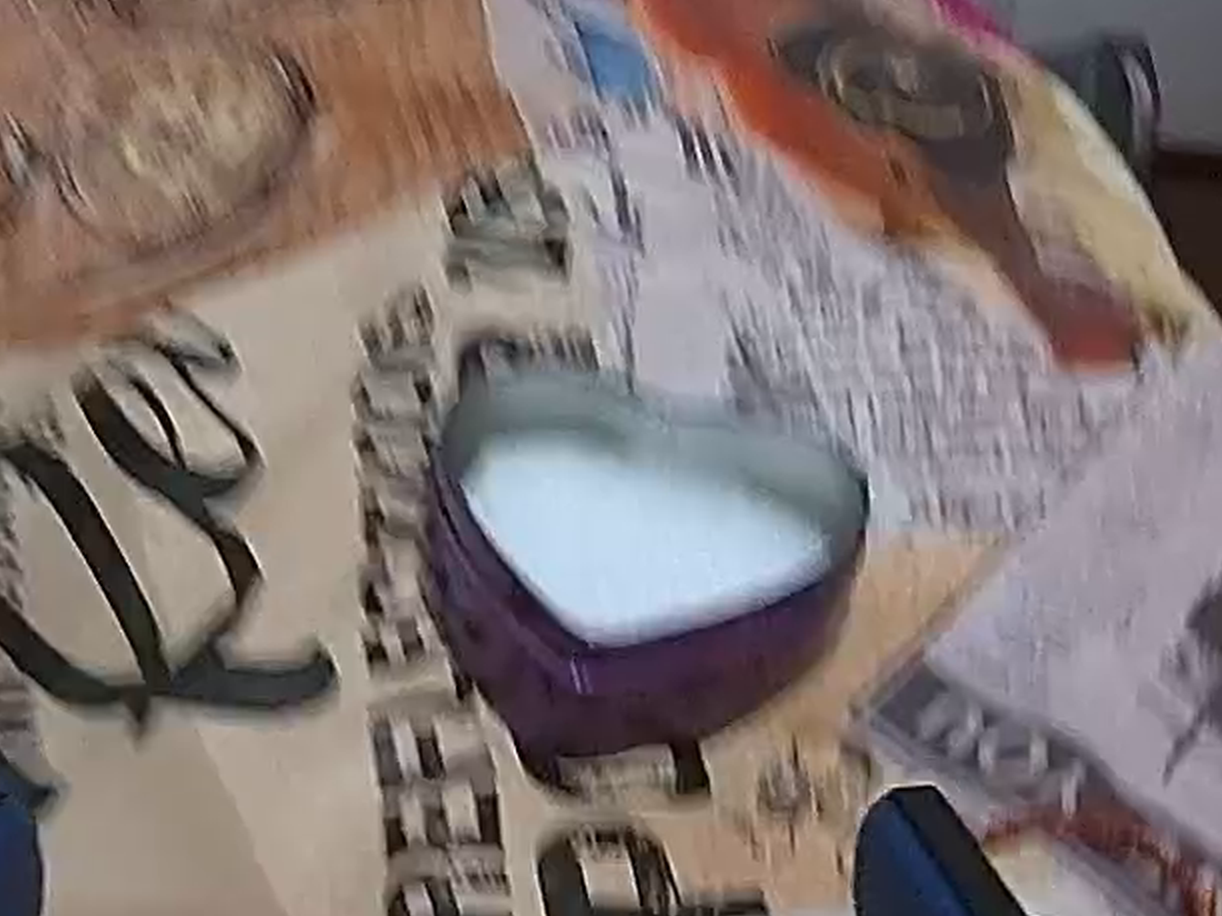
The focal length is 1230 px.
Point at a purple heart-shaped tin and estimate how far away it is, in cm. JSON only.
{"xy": [583, 641], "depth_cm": 22.5}
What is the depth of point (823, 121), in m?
0.658
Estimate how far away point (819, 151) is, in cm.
63.8
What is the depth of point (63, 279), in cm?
51.6
